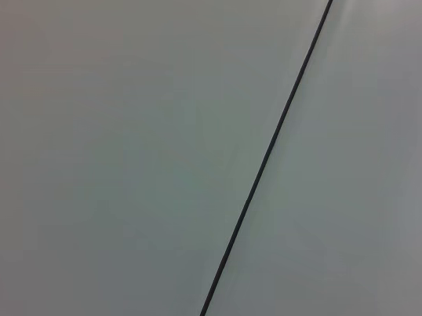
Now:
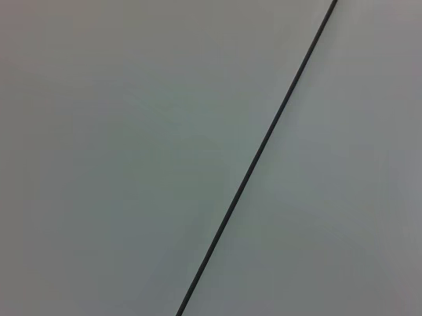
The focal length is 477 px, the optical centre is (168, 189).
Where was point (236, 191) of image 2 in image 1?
[222, 259]
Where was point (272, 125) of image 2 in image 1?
[251, 192]
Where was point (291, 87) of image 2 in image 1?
[266, 155]
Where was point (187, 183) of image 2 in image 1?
[174, 254]
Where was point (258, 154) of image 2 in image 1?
[240, 221]
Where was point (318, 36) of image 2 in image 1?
[288, 106]
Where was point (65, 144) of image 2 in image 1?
[54, 224]
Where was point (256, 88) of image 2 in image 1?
[233, 158]
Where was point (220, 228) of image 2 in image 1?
[209, 296]
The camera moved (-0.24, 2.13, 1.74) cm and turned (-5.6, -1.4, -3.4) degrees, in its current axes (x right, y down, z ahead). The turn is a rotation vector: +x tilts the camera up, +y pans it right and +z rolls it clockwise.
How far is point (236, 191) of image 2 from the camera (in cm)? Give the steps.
Match in image 1: (222, 259)
Lens distortion: small
Corrected for the turn = (222, 259) rotated by (5.6, 1.4, 3.4) degrees = (230, 215)
Disparity in y = 215 - 191 = 24 px
Pixels from centre = 215 - 189 = 26 px
Depth = (focal length · move down - pixels from centre · move ahead) / disparity = (477 · 2.13 - 26 · 1.74) / 24 = (1016.01 - 45.24) / 24 = 970.77 / 24 = 40.4 cm
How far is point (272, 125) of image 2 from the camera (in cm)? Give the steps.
Match in image 1: (251, 192)
Lens distortion: small
Corrected for the turn = (251, 192) rotated by (5.6, 1.4, 3.4) degrees = (264, 151)
Disparity in y = 151 - 125 = 26 px
Pixels from centre = 151 - 189 = -38 px
Depth = (focal length · move down - pixels from centre · move ahead) / disparity = (477 · 2.13 - (-38) · 1.74) / 26 = (1016.01 - (-66.12)) / 26 = 1082.13 / 26 = 41.6 cm
